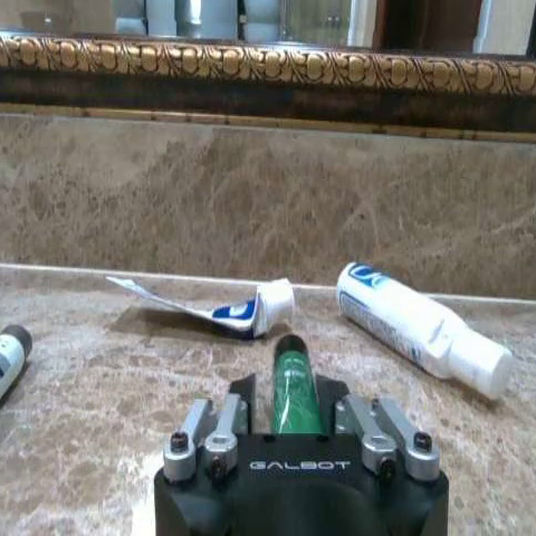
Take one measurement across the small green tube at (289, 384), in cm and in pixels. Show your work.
Real size ≈ 2.4 cm
Opposite edges: (274, 384), (315, 384)
Size in the image = 315 − 274 = 41 px
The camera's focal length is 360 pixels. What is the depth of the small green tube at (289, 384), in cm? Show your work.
Depth = focal length × real size / size in the image = 360 × 2.4 / 41 = 21.1 cm
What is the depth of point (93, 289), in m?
0.36
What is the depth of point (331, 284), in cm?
39.0
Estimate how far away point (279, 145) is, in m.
0.36
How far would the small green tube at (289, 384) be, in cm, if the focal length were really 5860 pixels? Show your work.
Depth = focal length × real size / size in the image = 5860 × 2.4 / 41 = 343.0 cm
